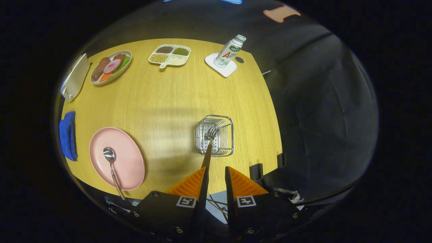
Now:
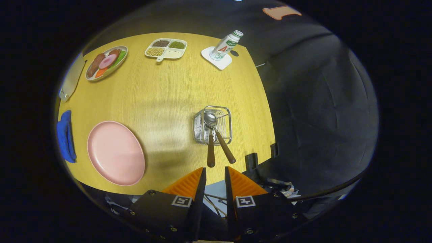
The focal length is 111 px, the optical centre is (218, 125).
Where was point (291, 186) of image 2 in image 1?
[297, 195]
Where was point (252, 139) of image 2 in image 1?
[258, 149]
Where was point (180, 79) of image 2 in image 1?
[183, 87]
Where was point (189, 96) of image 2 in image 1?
[192, 104]
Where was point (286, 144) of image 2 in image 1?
[293, 154]
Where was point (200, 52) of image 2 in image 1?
[204, 58]
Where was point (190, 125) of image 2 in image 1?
[191, 134]
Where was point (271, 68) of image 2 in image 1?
[277, 75]
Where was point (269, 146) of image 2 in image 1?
[275, 157]
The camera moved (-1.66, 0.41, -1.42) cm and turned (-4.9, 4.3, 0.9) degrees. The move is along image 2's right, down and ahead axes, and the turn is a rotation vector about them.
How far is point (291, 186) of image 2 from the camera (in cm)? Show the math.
Match in image 1: (297, 195)
Lens distortion: too large to triangulate
Estimated depth ≈ 54.6 cm
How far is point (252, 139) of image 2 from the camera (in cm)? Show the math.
Match in image 1: (258, 149)
Lens distortion: too large to triangulate
Estimated depth ≈ 45.3 cm
